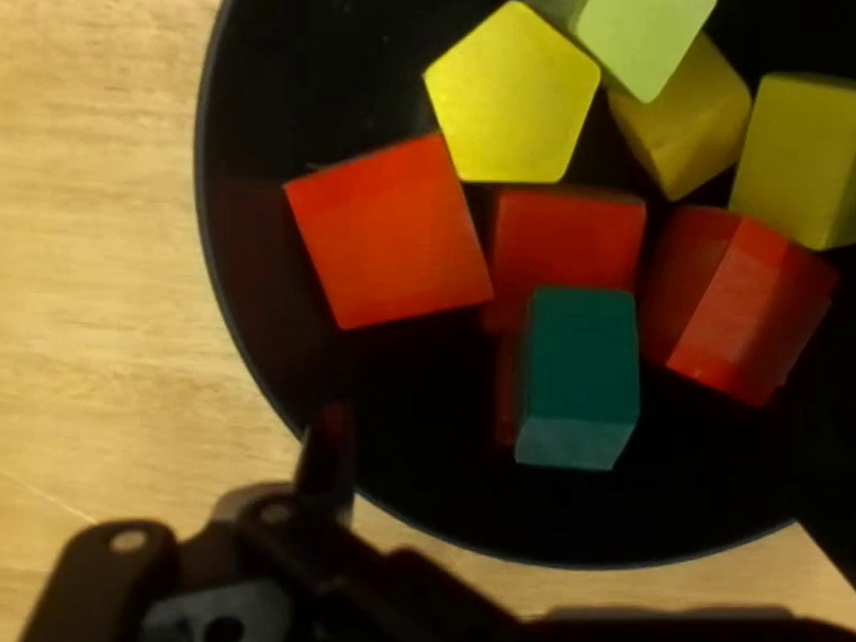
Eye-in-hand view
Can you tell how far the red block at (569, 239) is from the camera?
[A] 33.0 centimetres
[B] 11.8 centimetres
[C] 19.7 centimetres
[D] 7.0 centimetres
[C] 19.7 centimetres
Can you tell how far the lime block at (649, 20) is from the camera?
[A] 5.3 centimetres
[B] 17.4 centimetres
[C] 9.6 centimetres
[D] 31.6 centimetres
[B] 17.4 centimetres
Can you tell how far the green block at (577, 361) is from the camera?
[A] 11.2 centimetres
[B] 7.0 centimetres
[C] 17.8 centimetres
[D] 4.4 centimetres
[C] 17.8 centimetres
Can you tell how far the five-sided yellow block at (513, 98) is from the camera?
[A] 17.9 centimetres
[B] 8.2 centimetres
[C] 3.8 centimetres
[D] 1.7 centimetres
[A] 17.9 centimetres
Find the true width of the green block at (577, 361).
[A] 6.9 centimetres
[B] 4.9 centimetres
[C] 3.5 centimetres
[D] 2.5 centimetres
[D] 2.5 centimetres
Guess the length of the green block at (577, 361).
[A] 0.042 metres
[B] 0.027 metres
[A] 0.042 metres
